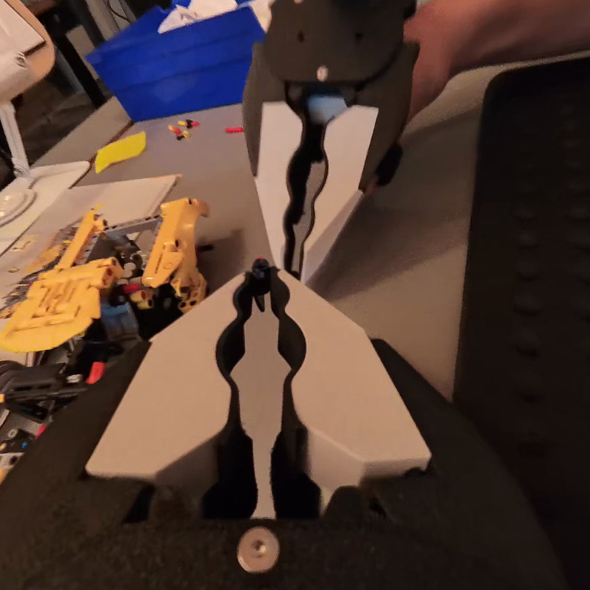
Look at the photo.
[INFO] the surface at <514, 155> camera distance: 25 centimeters
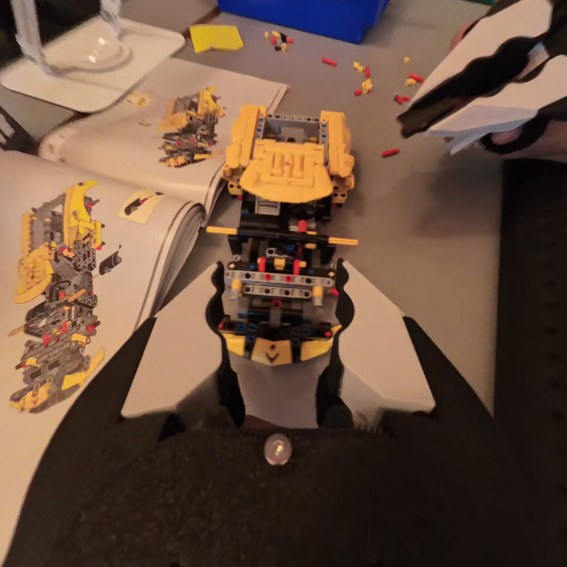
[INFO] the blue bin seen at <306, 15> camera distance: 39 centimeters
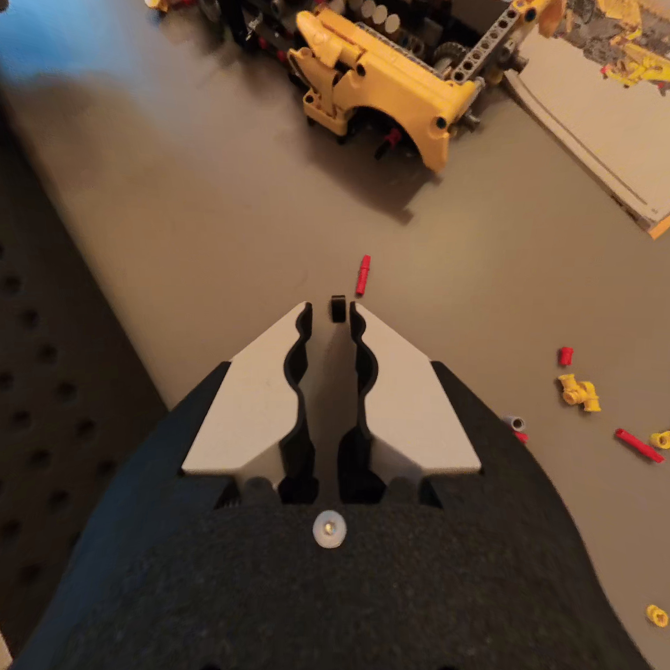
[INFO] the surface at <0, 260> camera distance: 15 centimeters
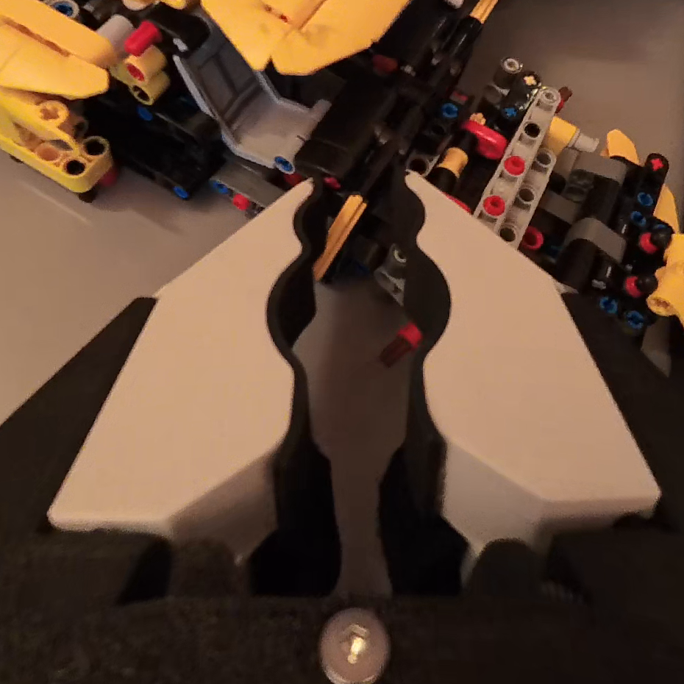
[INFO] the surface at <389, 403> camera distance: 17 centimeters
